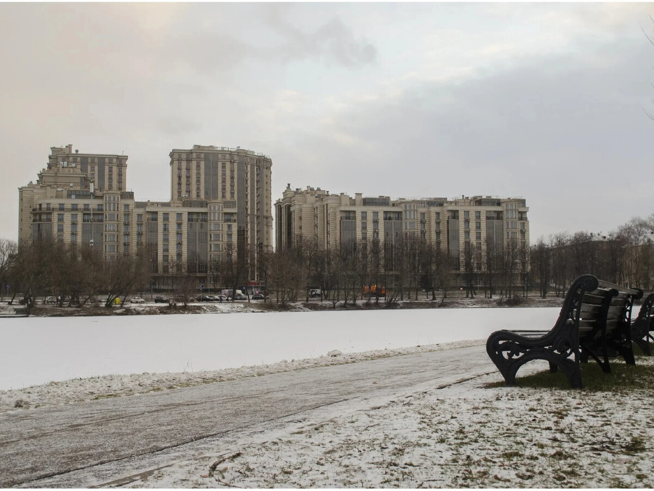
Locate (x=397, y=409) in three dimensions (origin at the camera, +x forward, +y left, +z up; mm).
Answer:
(7234, -813, -1907)

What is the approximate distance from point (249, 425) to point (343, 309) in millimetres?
67508

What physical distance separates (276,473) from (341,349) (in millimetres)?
17869

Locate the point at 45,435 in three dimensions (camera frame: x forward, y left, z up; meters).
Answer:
(6.97, 3.15, -2.12)

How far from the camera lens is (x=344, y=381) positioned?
11195 mm

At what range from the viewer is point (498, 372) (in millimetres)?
10672

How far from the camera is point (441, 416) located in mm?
6715

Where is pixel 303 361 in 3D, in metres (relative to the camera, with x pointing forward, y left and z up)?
(16.81, 0.64, -3.12)

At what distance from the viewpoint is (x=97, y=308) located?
217 ft

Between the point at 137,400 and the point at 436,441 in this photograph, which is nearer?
the point at 436,441

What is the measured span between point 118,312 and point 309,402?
5774 cm

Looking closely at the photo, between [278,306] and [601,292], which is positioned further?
[278,306]

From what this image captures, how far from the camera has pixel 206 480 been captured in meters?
4.84

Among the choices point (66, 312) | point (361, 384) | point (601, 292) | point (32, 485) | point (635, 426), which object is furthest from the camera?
point (66, 312)

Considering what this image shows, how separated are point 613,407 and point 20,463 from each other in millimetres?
6015

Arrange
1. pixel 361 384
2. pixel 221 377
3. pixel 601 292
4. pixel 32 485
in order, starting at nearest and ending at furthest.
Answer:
1. pixel 32 485
2. pixel 601 292
3. pixel 361 384
4. pixel 221 377

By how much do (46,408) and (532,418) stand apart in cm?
690

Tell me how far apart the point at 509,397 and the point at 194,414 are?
396cm

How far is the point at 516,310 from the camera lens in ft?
203

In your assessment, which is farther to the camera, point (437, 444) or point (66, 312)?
point (66, 312)

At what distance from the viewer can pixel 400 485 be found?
459 centimetres

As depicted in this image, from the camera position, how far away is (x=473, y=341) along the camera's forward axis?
22.7 meters

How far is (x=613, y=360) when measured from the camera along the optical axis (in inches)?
462
